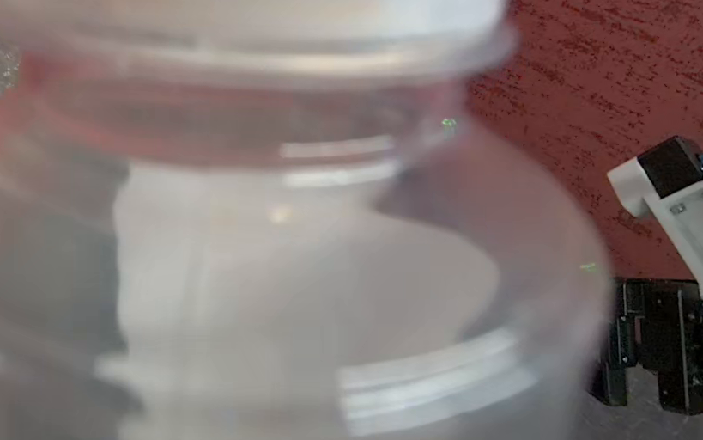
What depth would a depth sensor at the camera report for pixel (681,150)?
about 41.5 centimetres

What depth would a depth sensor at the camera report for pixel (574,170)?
about 85.0 centimetres

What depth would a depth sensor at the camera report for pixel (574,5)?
about 79.6 centimetres

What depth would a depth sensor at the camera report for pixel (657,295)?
about 38.5 centimetres

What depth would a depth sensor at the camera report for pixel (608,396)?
about 38.6 centimetres

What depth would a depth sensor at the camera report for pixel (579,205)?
about 85.6 centimetres

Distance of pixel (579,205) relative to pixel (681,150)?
about 45.0 centimetres

